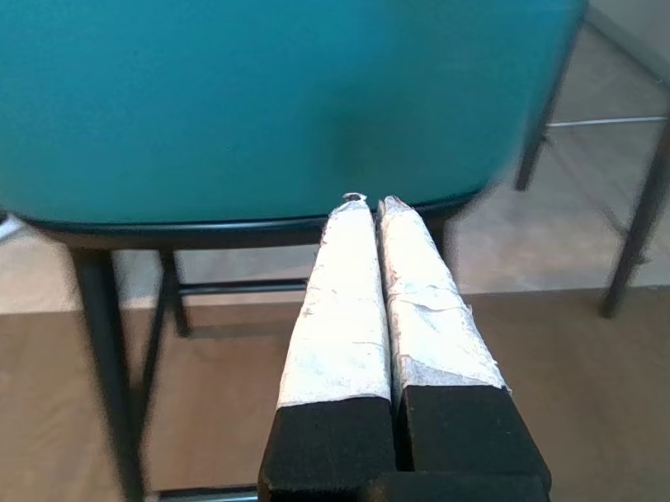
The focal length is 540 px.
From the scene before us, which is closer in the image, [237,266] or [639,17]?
[237,266]

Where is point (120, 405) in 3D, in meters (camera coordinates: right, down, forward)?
(-0.210, 0.151, 0.518)

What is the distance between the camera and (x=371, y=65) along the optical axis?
0.800 ft

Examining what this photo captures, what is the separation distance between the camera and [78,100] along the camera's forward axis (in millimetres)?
245

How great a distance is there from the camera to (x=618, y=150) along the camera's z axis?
1410 millimetres

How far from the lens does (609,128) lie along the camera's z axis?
59.04 inches

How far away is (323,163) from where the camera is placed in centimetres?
28.8

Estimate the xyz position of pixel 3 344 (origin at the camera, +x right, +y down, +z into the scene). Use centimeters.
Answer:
(-59.5, 16.7, 94.6)

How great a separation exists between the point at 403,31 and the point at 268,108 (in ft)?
0.235

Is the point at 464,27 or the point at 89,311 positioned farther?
the point at 89,311

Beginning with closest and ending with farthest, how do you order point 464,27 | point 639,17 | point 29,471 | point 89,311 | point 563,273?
1. point 464,27
2. point 89,311
3. point 29,471
4. point 563,273
5. point 639,17

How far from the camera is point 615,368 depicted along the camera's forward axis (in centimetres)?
90.3

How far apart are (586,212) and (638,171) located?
25.0 centimetres

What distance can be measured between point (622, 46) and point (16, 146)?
2.140 m

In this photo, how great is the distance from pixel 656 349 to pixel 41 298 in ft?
3.716

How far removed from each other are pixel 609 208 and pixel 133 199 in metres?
1.188

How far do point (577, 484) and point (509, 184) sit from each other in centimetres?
74.2

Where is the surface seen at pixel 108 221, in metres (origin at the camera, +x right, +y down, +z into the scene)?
(-0.134, -0.017, 0.312)

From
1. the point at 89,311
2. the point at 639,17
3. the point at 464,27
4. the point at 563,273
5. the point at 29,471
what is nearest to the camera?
the point at 464,27

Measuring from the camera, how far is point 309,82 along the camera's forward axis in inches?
9.71

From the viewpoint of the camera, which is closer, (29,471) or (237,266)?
(29,471)

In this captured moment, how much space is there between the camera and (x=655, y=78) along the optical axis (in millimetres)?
1734

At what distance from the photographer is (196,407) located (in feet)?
2.818
